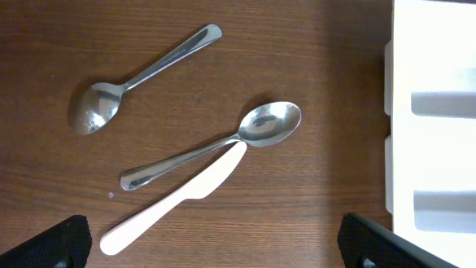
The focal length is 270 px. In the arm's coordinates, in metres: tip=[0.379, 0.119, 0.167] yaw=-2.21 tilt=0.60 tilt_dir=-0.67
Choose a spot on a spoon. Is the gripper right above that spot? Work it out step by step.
Spoon: pixel (272, 120)
Spot straight below the gripper: (211, 192)
Gap right in the image ≈ 0.064 m
Gap up in the image ≈ 0.074 m
Image right, in the arm's axes = (cos(yaw), sin(yaw)) = (cos(-2.21), sin(-2.21)) = (-0.597, -0.803)
Image up, in the arm's axes = (-sin(yaw), cos(yaw)) = (0.803, -0.597)
Move = gap right · image right + gap up · image up = 0.064 · (-0.597, -0.803) + 0.074 · (0.803, -0.597) = (0.021, -0.096) m
New position = tip + move = (0.379, 0.119) + (0.021, -0.096) = (0.400, 0.023) m
Distance to move = √(0.021² + (-0.096)²) = 0.098 m
Lined up (within 0.02 m)? 0.098 ≥ 0.02, so no
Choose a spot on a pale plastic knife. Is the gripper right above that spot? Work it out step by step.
Pale plastic knife: pixel (120, 236)
Spot straight below the gripper: (211, 192)
Gap right in the image ≈ -0.090 m
Gap up in the image ≈ -0.045 m
Image right, in the arm's axes = (cos(yaw), sin(yaw)) = (cos(-2.21), sin(-2.21)) = (-0.597, -0.803)
Image up, in the arm's axes = (-sin(yaw), cos(yaw)) = (0.803, -0.597)
Move = gap right · image right + gap up · image up = -0.090 · (-0.597, -0.803) + (-0.045) · (0.803, -0.597) = (0.018, 0.099) m
New position = tip + move = (0.379, 0.119) + (0.018, 0.099) = (0.397, 0.218) m
Distance to move = √(0.018² + 0.099²) = 0.101 m
Lined up (within 0.02 m)? 0.101 ≥ 0.02, so no
